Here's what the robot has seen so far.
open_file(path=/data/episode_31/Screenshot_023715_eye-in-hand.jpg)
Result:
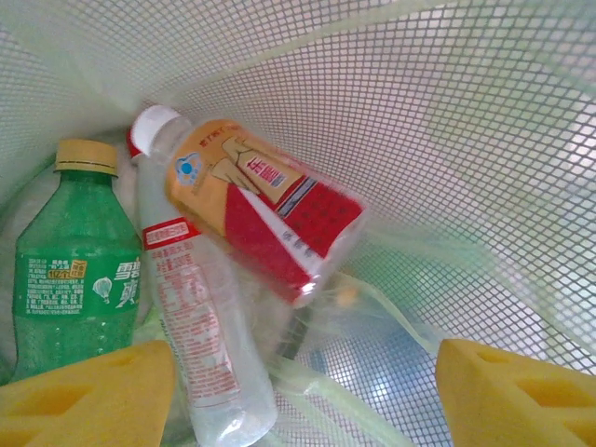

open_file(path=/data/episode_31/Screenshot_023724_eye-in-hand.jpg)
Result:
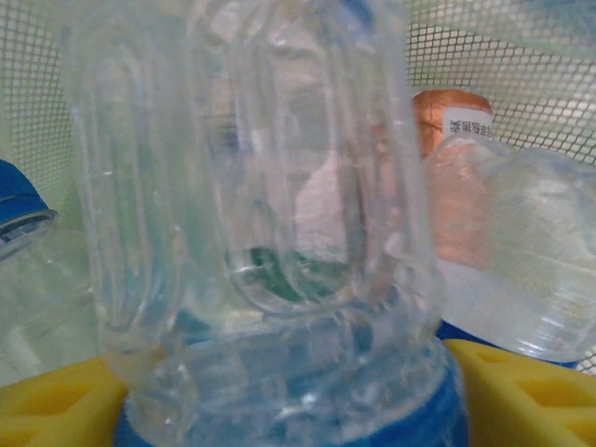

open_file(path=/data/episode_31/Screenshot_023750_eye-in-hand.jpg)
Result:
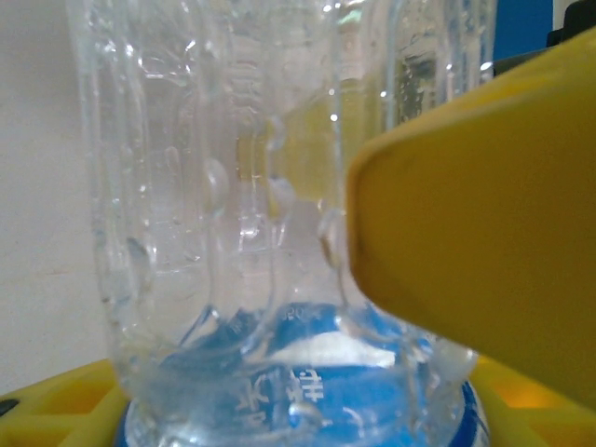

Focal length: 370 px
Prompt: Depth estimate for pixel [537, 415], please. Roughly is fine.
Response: Looking through the camera, pixel [537, 415] is about 6 centimeters away.

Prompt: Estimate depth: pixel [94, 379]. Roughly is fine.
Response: Pixel [94, 379] sits 7 centimeters from the camera.

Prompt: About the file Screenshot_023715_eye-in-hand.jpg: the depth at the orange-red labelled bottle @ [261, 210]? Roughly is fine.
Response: The range from the camera to the orange-red labelled bottle @ [261, 210] is 16 centimeters.

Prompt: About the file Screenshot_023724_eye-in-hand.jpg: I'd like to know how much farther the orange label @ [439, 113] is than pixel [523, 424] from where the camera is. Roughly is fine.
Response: The depth of the orange label @ [439, 113] minus the depth of pixel [523, 424] comes out to 9 centimeters.

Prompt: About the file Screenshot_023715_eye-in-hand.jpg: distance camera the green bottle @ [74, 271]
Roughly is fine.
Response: From the lens, the green bottle @ [74, 271] is about 18 centimeters away.

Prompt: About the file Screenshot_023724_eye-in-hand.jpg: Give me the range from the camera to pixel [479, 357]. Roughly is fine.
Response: The estimated depth of pixel [479, 357] from the camera is 8 centimeters.

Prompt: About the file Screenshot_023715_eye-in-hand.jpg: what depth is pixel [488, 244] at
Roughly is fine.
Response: Measured from the camera, pixel [488, 244] is 16 centimeters away.

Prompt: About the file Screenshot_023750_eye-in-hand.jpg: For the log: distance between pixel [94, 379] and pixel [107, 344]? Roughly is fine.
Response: The direct distance between pixel [94, 379] and pixel [107, 344] works out to 11 centimeters.

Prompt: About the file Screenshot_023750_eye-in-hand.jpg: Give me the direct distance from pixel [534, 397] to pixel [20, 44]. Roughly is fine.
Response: The distance from pixel [534, 397] to pixel [20, 44] is 30 centimeters.

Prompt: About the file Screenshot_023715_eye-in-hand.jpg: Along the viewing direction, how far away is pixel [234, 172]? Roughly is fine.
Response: Pixel [234, 172] has a depth from the camera of 17 centimeters.

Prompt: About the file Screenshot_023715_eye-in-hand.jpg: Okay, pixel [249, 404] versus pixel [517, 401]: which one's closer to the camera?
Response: For pixel [249, 404] versus pixel [517, 401], closer to the camera is pixel [517, 401].

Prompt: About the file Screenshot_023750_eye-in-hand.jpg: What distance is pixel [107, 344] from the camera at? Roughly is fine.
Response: Seen from the camera, pixel [107, 344] lies at a depth of 17 centimeters.

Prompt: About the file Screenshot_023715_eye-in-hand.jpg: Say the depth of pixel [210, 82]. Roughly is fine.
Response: Pixel [210, 82] is at a depth of 17 centimeters.

